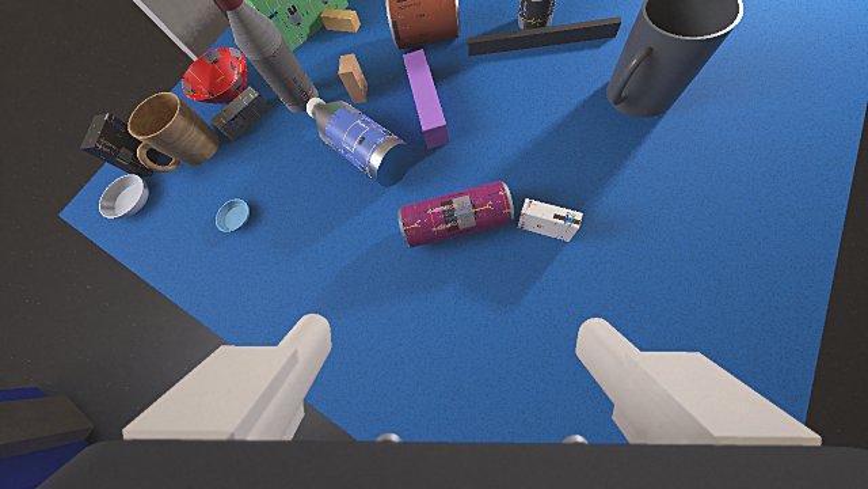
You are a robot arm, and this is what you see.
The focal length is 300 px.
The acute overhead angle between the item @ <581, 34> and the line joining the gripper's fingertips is 1°.
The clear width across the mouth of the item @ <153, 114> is 81 millimeters.
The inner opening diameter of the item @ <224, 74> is 116 millimeters.
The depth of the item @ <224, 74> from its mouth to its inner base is 41 millimeters.
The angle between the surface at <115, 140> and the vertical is 0°.
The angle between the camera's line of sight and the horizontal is 68°.
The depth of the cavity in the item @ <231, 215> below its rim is 9 millimeters.
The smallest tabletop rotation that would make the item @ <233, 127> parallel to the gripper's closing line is 48°.
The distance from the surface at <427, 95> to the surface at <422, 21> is 137 millimeters.
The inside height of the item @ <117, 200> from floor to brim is 15 millimeters.
